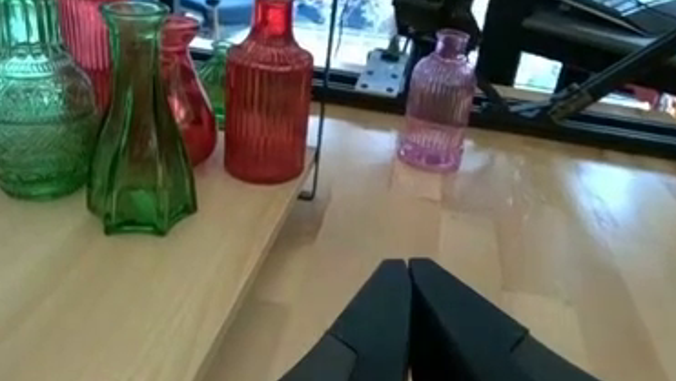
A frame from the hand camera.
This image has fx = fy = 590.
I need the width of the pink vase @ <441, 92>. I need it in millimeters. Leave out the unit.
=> 58
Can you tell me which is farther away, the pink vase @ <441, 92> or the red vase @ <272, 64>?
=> pink vase
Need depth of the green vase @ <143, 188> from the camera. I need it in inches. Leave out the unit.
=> 13.7
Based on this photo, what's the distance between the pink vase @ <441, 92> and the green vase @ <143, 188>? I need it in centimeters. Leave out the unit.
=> 29.3
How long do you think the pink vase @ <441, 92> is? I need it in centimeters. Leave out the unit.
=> 13.1
